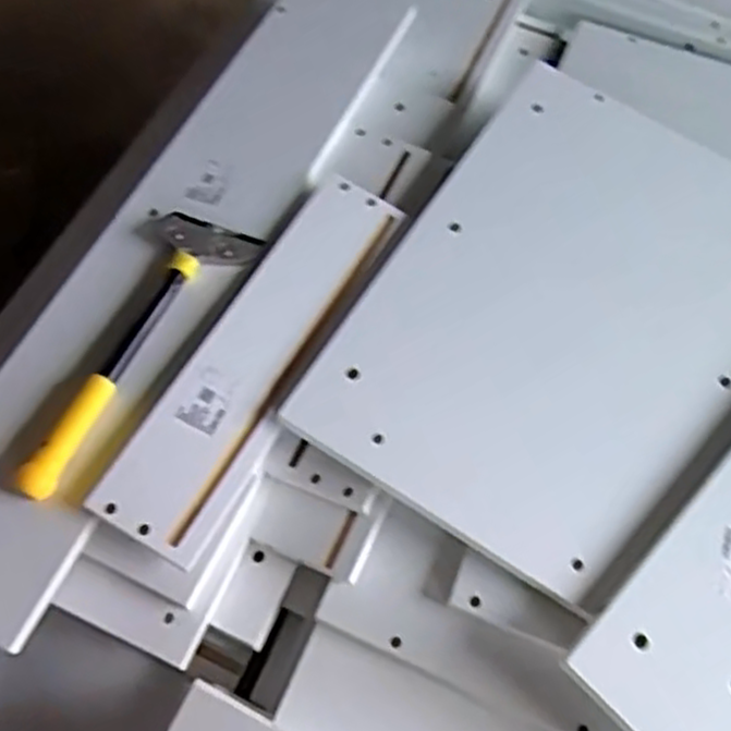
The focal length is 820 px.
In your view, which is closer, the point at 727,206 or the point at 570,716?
the point at 570,716

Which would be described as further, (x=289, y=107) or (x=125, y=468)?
(x=289, y=107)

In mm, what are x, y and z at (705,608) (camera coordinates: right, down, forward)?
(265, 188, 657)

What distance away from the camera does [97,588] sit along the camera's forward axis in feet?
2.249

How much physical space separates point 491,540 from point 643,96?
23.48 inches

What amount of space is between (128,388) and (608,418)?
42.7 cm

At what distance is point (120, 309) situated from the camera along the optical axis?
0.751 metres

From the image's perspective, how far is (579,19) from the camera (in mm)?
998

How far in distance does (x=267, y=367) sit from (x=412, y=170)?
10.87 inches

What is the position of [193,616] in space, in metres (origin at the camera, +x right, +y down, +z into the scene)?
(-0.142, 0.206, 0.689)

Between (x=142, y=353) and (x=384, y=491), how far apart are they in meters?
0.244

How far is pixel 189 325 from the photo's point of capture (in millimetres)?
741

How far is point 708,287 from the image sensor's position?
0.817 metres

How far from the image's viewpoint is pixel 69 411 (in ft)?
2.213

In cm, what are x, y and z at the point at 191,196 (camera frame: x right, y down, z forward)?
(-17.4, -16.9, 80.7)

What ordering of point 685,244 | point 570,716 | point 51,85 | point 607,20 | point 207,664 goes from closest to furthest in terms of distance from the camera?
point 570,716 → point 207,664 → point 685,244 → point 607,20 → point 51,85

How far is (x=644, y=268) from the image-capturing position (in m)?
0.824

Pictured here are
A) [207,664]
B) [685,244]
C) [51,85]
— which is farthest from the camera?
[51,85]

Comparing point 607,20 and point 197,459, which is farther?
point 607,20

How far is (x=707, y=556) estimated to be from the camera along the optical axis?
674 millimetres

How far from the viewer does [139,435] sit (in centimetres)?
68.5

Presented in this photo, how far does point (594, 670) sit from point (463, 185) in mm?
449

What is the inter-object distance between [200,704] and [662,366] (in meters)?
0.498
